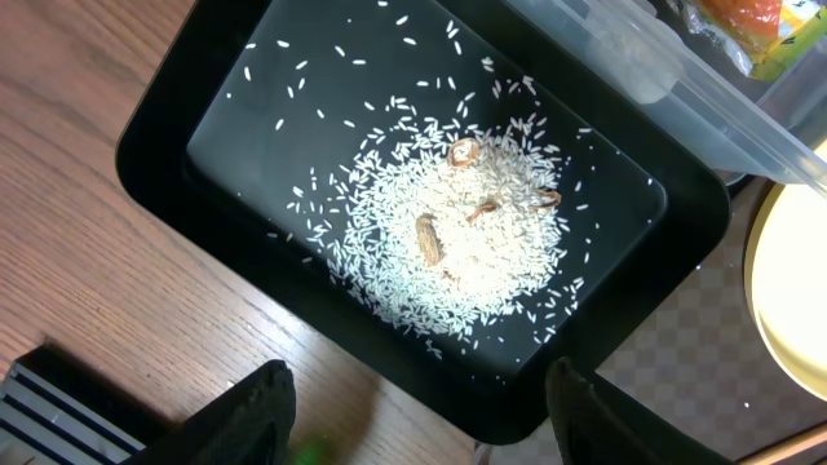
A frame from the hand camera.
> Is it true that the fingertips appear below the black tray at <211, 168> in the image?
Yes.
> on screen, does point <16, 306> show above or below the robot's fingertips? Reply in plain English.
Point <16, 306> appears above the robot's fingertips in the shot.
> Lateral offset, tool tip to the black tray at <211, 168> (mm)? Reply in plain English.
The lateral move that lines the hand up with the black tray at <211, 168> is 123 mm to the left.
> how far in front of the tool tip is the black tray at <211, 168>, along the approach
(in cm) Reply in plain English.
The approach depth from the fingertips to the black tray at <211, 168> is about 17.1 cm.
